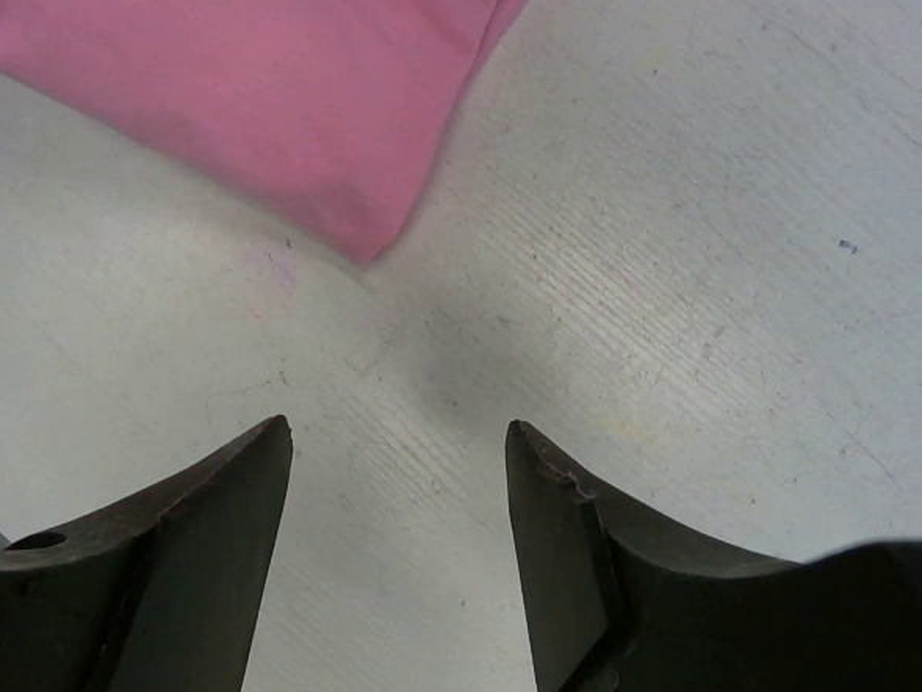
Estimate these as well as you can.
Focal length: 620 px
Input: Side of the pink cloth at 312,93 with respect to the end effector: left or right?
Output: left
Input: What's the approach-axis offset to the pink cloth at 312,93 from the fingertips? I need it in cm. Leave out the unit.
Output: 13.9
